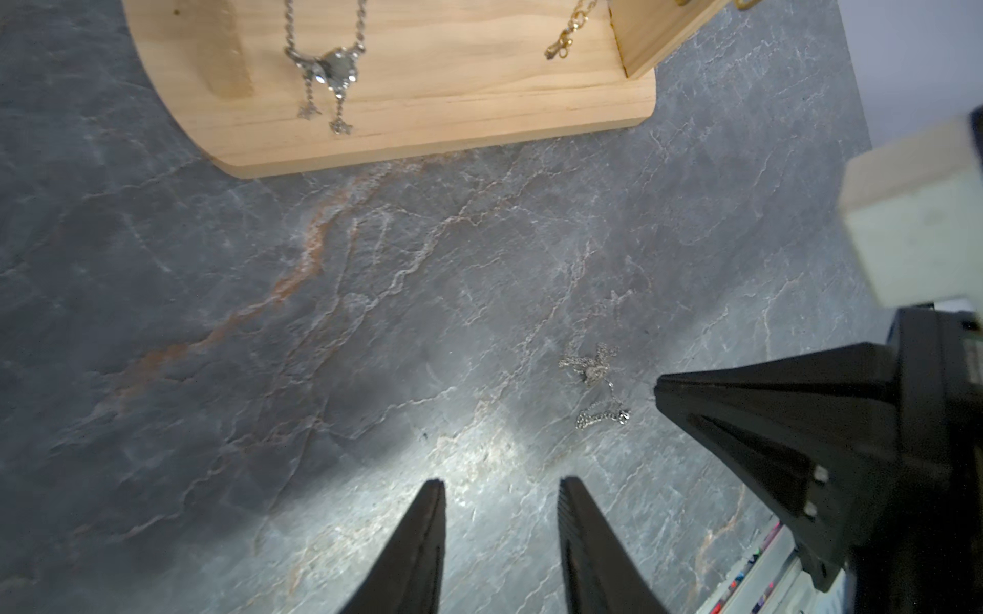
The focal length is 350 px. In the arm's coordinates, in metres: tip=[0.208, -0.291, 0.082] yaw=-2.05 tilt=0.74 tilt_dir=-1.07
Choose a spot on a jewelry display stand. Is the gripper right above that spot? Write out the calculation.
Jewelry display stand: at (458, 84)
Going straight down, the gripper lands at: (428, 441)
Gap right in the picture ≈ 0.007 m
Gap up in the picture ≈ 0.155 m
Picture right, in the arm's axes = (cos(yaw), sin(yaw)) = (cos(-2.05), sin(-2.05)) = (-0.461, -0.887)
Picture up, in the arm's axes = (-sin(yaw), cos(yaw)) = (0.887, -0.461)
Move = gap right × picture right + gap up × picture up = 0.007 × (-0.461, -0.887) + 0.155 × (0.887, -0.461) = (0.134, -0.078) m
New position = tip + move = (0.208, -0.291) + (0.134, -0.078) = (0.342, -0.369) m
Length of the move = √(0.134² + (-0.078)²) = 0.155 m
Lined up (within 0.02 m)? 0.155 ≥ 0.02, so no
